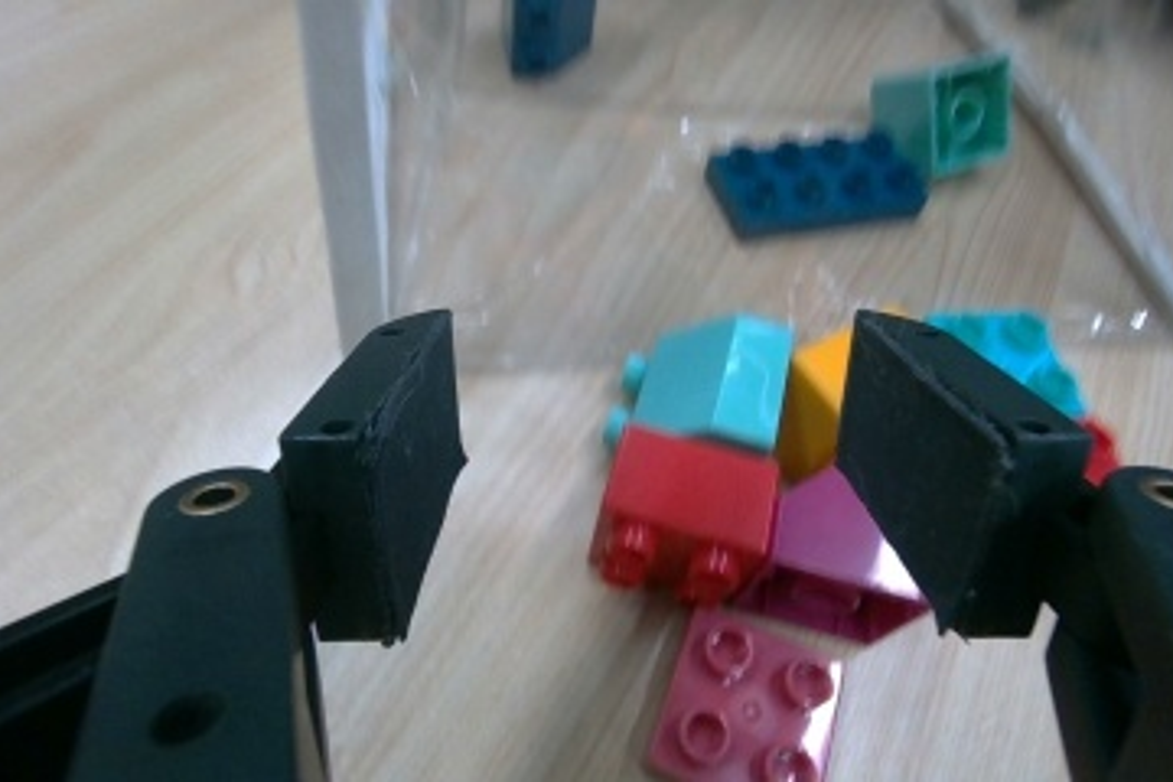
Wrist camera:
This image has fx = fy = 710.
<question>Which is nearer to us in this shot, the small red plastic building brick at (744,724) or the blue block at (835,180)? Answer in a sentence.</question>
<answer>Of the blue block at (835,180) and the small red plastic building brick at (744,724), the one nearer the lens is the small red plastic building brick.</answer>
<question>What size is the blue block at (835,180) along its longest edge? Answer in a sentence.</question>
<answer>In real life, the blue block at (835,180) is about 6.6 centimetres long.</answer>
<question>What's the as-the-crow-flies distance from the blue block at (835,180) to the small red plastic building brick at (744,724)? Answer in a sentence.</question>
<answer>Measured point to point, the blue block at (835,180) and the small red plastic building brick at (744,724) are 16.1 centimetres apart.</answer>
